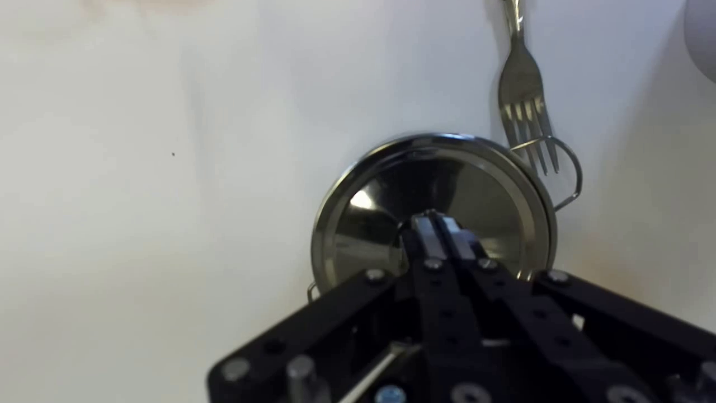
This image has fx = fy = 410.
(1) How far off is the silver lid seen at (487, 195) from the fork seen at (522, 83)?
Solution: 6.4 cm.
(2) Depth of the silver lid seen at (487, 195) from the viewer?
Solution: 20.2 cm.
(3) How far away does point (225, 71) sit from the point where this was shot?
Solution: 21.9 cm.
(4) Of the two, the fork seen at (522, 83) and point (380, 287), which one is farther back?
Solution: The fork seen at (522, 83).
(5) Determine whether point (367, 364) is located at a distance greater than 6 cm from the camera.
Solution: Yes.
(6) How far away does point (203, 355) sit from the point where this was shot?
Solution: 26.0 cm.
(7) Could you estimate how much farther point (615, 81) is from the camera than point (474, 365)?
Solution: 13.8 cm.
